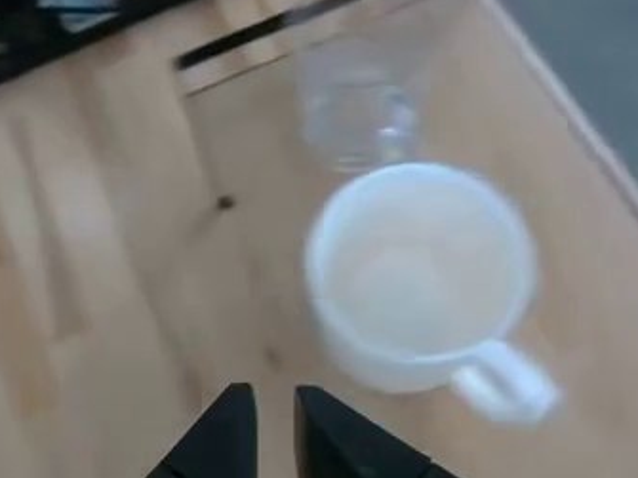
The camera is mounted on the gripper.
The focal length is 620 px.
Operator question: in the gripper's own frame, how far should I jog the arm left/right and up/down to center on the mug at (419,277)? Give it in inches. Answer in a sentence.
You'd move 3.0 inches right and 1.2 inches down.
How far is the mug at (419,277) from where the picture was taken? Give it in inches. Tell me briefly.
Roughly 11.2 inches from the viewpoint.
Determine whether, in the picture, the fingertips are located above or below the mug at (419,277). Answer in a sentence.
The fingertips appear below the mug at (419,277) in the picture.
